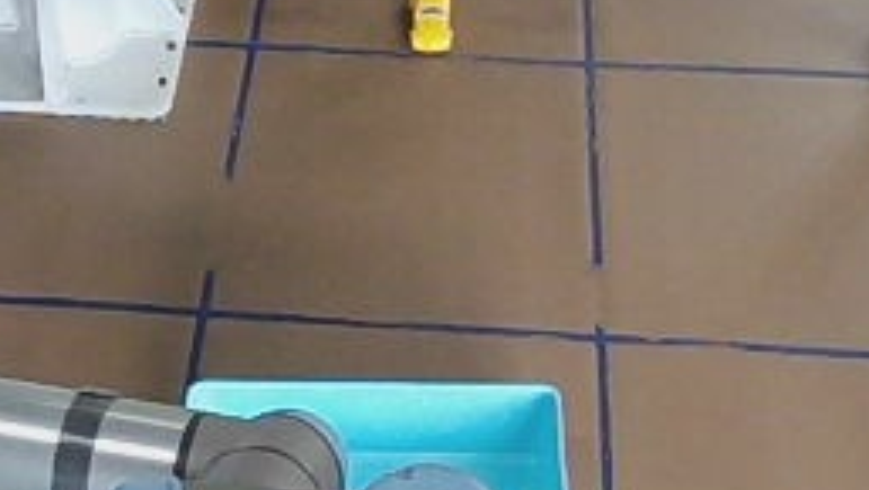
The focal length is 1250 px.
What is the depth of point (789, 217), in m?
1.329
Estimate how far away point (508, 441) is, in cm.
115.1
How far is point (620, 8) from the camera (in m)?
1.522
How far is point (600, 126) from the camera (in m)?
1.409
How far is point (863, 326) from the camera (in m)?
1.251
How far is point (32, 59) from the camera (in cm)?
143.7
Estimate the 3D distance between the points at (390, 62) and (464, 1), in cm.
14.1
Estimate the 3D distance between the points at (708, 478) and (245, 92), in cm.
68.2
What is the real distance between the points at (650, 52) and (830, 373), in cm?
47.4
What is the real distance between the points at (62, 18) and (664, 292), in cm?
71.5
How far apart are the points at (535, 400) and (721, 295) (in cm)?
29.0
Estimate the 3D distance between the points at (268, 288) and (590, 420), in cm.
34.8
